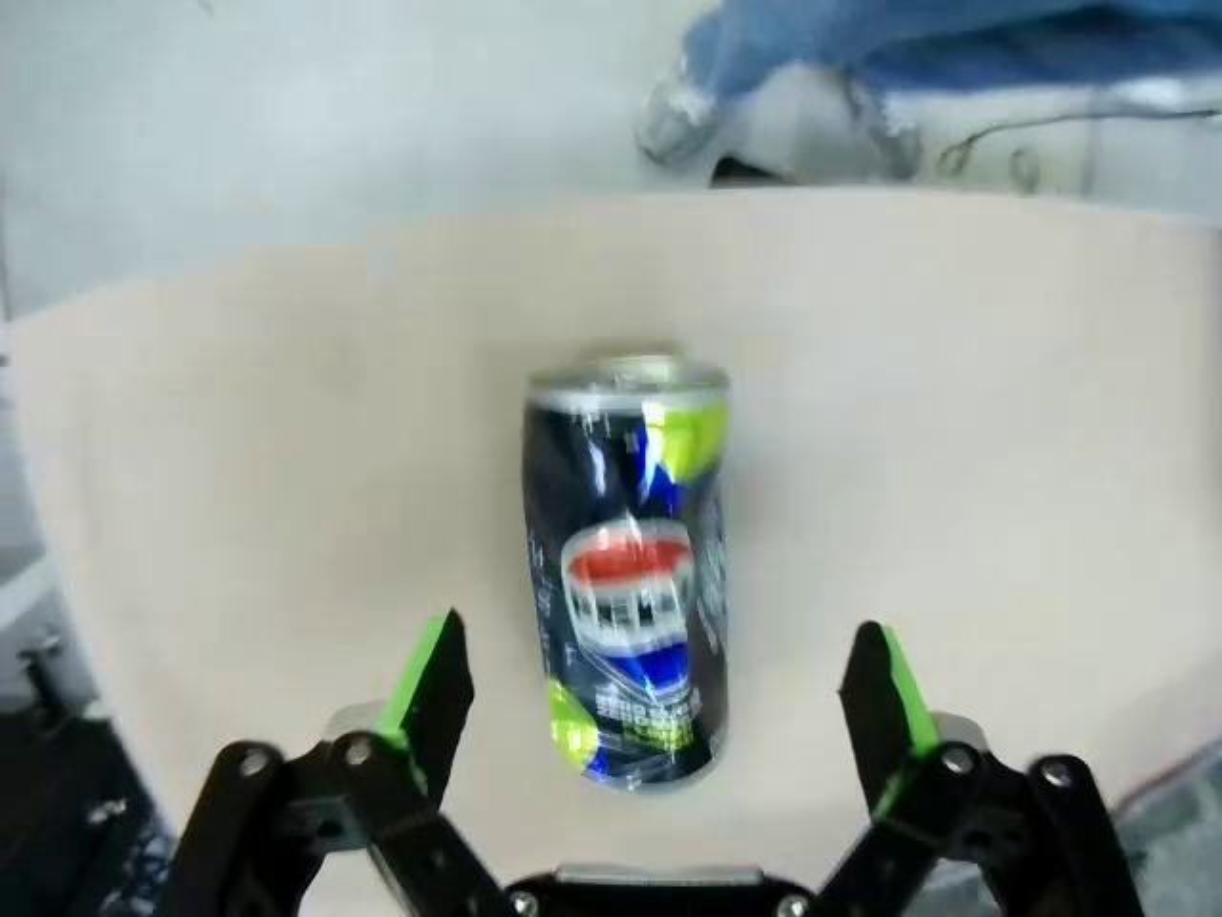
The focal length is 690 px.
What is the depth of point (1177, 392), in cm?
20.5
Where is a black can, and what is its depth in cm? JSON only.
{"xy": [625, 430], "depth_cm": 14.7}
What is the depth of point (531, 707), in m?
0.222
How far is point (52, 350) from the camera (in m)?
0.174
